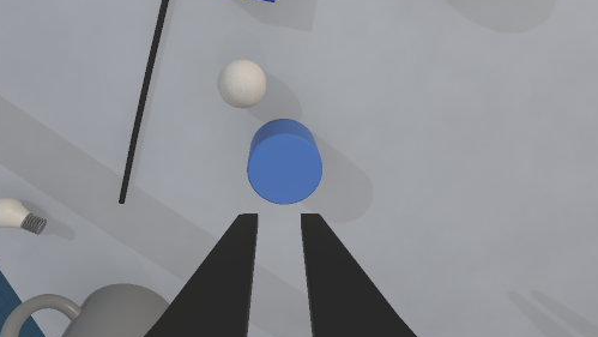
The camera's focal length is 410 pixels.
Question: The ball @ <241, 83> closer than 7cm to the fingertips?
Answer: No.

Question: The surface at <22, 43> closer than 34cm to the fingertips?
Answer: Yes.

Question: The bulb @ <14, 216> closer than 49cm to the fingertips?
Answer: Yes.

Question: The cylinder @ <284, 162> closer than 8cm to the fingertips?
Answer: No.

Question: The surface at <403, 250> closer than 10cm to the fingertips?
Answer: No.

